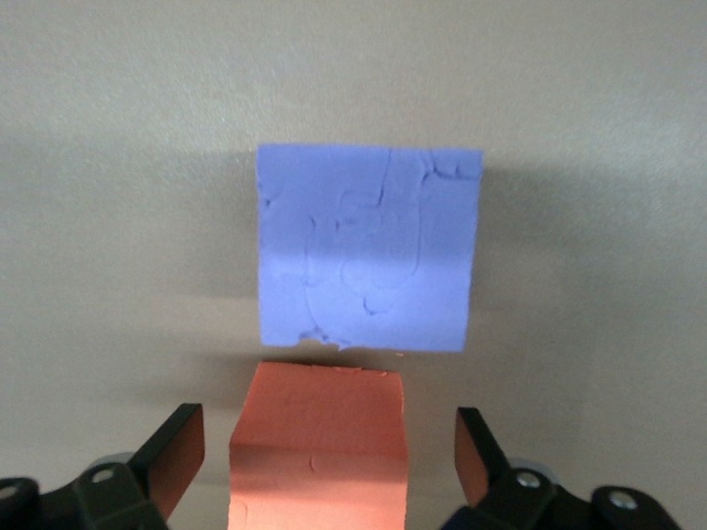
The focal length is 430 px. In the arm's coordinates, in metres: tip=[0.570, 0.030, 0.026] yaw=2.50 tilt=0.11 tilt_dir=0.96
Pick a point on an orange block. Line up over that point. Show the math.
Orange block: pixel (318, 447)
Where the gripper would land: (330, 431)
Error right in the image ≈ -0.002 m
Error up in the image ≈ 0.010 m (as if seen from straight overhead; perspective puts the point's pixel below the landing spot)
Image right, in the arm's axes = (cos(yaw), sin(yaw)) = (cos(2.50), sin(2.50)) = (-0.801, 0.598)
Image up, in the arm's axes = (-sin(yaw), cos(yaw)) = (-0.598, -0.801)
Move = error right * image right + error up * image up = -0.002 * (-0.801, 0.598) + 0.010 * (-0.598, -0.801) = (-0.004, -0.009) m
New position = tip + move = (0.570, 0.030) + (-0.004, -0.009) = (0.566, 0.021) m
Length of the move = sqrt((-0.004)^2 + (-0.009)^2) = 0.010 m
Lined up to begin with (within 0.02 m)? 0.010 < 0.02, so yes
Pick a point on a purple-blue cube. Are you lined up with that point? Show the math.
Purple-blue cube: pixel (368, 261)
Where the gripper would land: (330, 431)
Error right in the image ≈ 0.015 m
Error up in the image ≈ 0.071 m
Image right, in the arm's axes = (cos(yaw), sin(yaw)) = (cos(2.50), sin(2.50)) = (-0.801, 0.598)
Image up, in the arm's axes = (-sin(yaw), cos(yaw)) = (-0.598, -0.801)
Move = error right * image right + error up * image up = 0.015 * (-0.801, 0.598) + 0.071 * (-0.598, -0.801) = (-0.054, -0.048) m
New position = tip + move = (0.570, 0.030) + (-0.054, -0.048) = (0.516, -0.018) m
Length of the move = sqrt((-0.054)^2 + (-0.048)^2) = 0.072 m
Lined up (within 0.02 m)? 0.072 >= 0.02, so no
